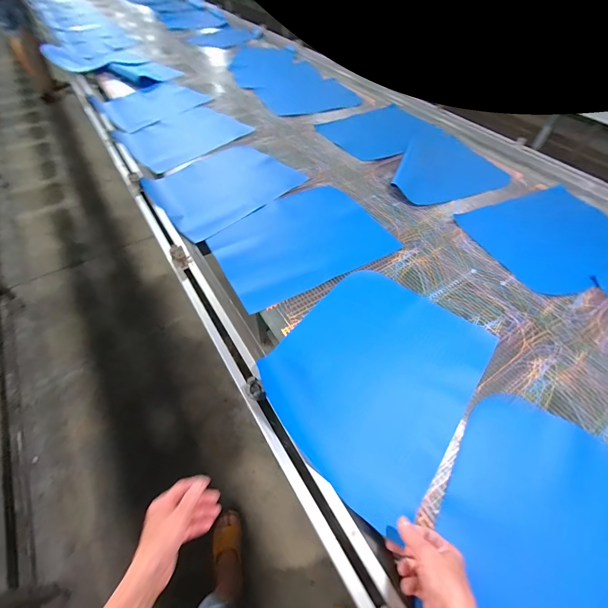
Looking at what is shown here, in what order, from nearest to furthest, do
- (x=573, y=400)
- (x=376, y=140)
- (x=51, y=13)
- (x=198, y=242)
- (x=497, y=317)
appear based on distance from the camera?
(x=573, y=400) → (x=497, y=317) → (x=198, y=242) → (x=376, y=140) → (x=51, y=13)

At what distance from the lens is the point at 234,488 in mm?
1153

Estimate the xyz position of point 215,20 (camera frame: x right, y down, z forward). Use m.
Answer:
(-0.552, -1.775, 1.890)

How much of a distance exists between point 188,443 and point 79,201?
5.389 feet

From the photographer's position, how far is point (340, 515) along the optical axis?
0.438 meters

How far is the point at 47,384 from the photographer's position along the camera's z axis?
4.369 feet

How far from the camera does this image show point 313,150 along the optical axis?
3.513 feet

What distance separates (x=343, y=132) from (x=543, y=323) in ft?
3.086

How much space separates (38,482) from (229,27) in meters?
2.460

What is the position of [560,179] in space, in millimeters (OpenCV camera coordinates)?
(851, -414, 1001)

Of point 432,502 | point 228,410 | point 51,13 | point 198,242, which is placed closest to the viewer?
point 432,502

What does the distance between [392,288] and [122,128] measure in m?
1.103

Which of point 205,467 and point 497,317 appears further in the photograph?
point 205,467

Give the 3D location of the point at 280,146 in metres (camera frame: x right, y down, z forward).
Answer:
(-0.085, -0.559, 1.073)

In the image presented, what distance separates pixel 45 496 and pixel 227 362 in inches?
40.93

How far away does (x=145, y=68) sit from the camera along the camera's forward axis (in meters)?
1.367

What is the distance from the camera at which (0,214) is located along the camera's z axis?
5.720ft

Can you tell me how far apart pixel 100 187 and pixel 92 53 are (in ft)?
2.432

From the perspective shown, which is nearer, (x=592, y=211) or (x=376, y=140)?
(x=592, y=211)

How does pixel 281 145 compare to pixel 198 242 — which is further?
pixel 281 145

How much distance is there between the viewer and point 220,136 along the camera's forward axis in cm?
110.5

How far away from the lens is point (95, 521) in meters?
1.034

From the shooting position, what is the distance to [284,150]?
1.058 m
